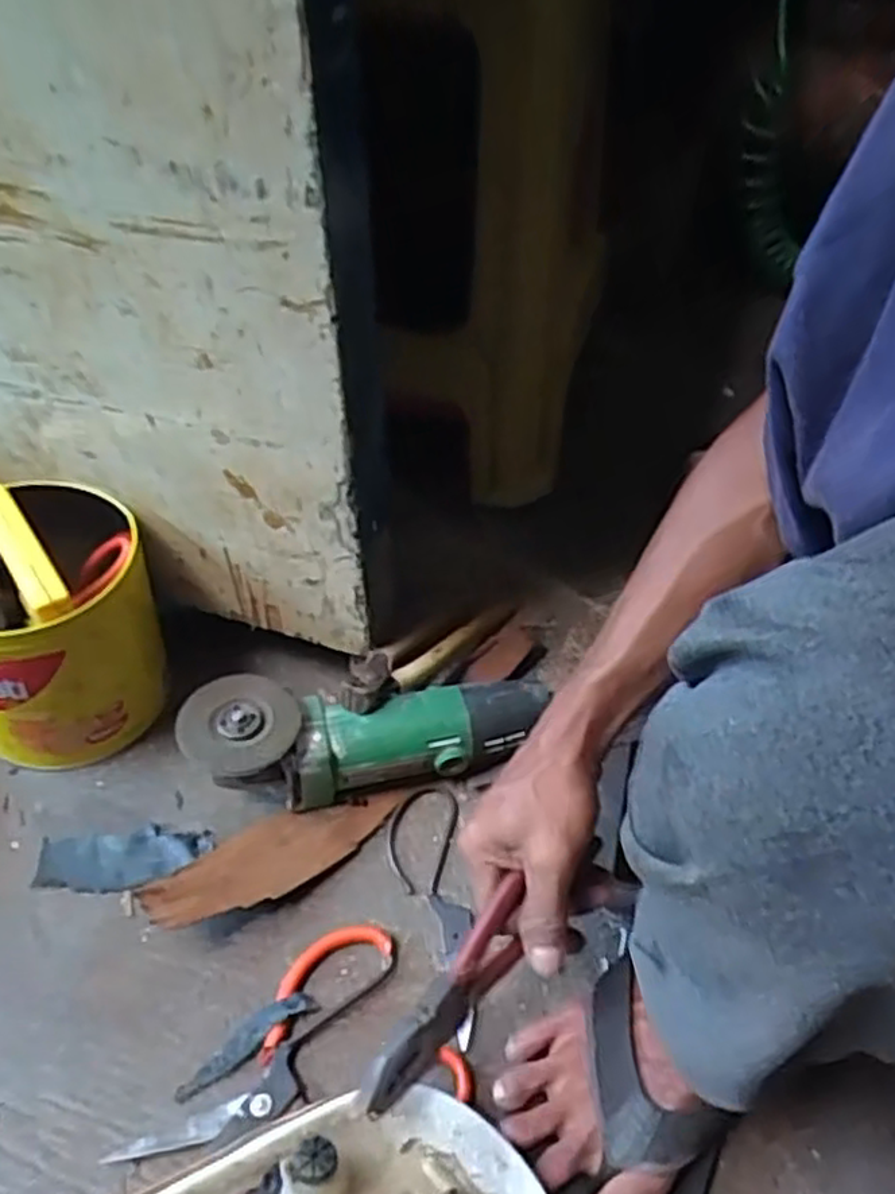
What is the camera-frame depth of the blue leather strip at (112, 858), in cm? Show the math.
Edge pixels: (36, 871), (212, 848)
Physical size across the line of sight ≈ 12.4 cm
Size in the image = √((212 - 36)² + (871 - 848)²) = 177 px
Focal length ≈ 870 px
Depth = focal length · physical size / size in the image = 870 · 12.4 / 177 = 60.9 cm
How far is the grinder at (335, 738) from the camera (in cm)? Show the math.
Edge pixels: (174, 731), (524, 740)
Physical size across the line of sight ≈ 25.7 cm
Size in the image = √((524 - 174)² + (740 - 731)²) = 350 px
Depth = focal length · physical size / size in the image = 870 · 25.7 / 350 = 63.9 cm
